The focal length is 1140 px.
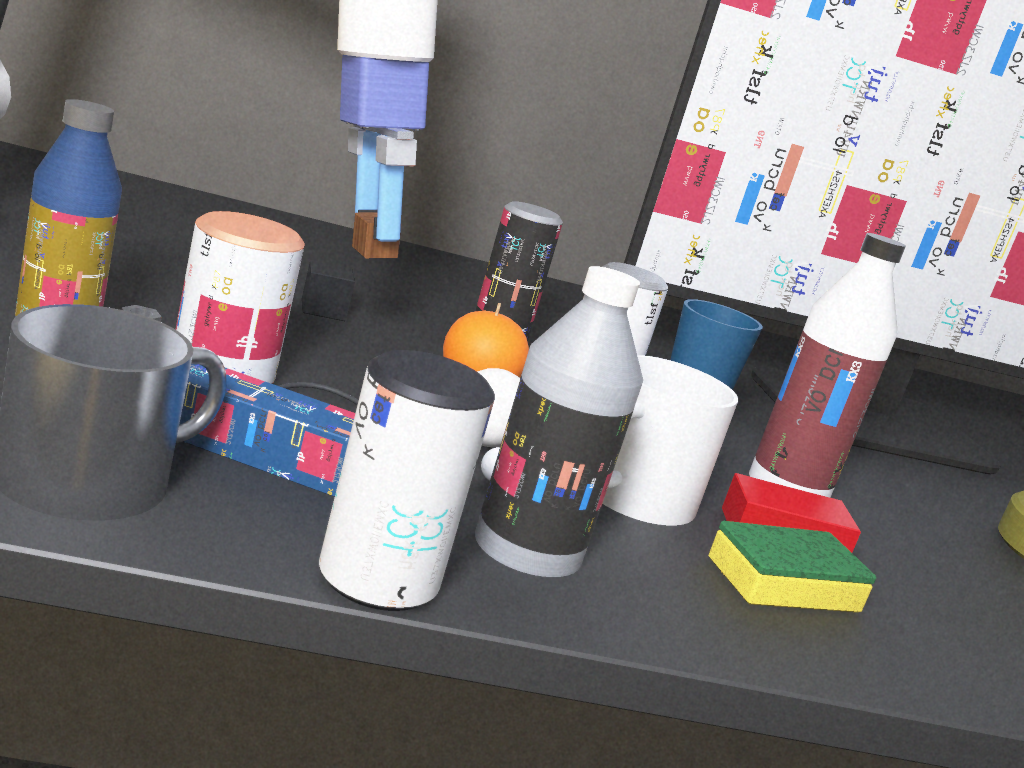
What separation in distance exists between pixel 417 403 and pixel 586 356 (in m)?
0.123

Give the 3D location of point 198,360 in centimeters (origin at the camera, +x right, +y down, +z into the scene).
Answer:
(-17.7, -1.3, 64.0)

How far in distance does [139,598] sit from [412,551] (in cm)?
13.6

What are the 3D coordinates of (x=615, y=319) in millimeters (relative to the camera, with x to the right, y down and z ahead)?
(58, -36, 631)

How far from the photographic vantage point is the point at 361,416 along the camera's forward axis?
0.561m

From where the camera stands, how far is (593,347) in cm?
62.5

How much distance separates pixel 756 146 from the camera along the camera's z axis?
40.27 inches

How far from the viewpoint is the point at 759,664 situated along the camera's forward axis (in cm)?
63.7

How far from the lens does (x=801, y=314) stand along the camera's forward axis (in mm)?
1092

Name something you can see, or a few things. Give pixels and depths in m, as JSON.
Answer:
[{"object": "cube", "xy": [368, 241], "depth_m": 0.880}, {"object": "sponge", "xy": [791, 567], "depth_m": 0.701}]

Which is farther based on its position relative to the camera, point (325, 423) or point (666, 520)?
point (666, 520)

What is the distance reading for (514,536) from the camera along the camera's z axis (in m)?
0.656

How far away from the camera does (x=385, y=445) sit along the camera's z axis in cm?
55.0

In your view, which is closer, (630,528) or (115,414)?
(115,414)

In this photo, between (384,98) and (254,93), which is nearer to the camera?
(384,98)

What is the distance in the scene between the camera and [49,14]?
1.202 m

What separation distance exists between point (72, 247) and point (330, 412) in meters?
0.208

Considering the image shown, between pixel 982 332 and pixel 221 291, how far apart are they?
2.490ft
